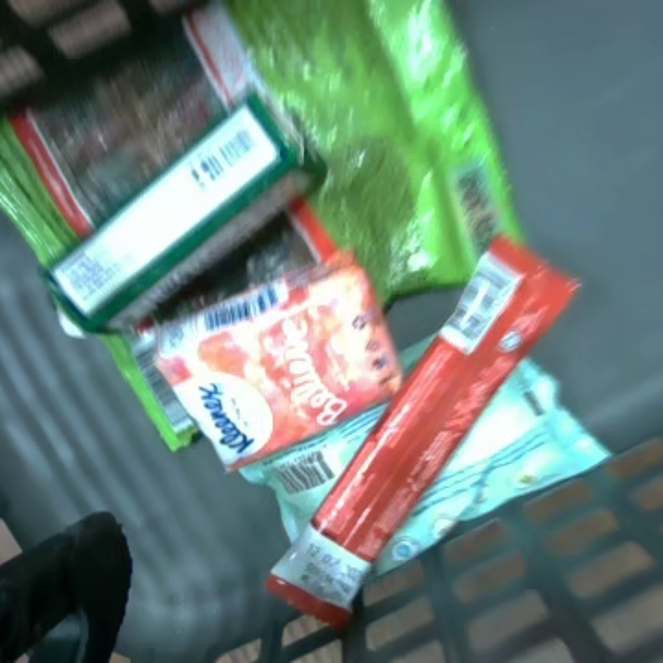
Input: For an arm entering from the right edge of the camera's view, which of the red packet near column 277, row 361 or the green packet near column 529, row 448 is first in line?
(A) the green packet
(B) the red packet
Output: A
Input: After the wrist spins the camera half a turn around its viewing axis, where would the red packet near column 277, row 361 be relative to the green packet near column 529, row 448: left or right?
(A) right
(B) left
Output: A
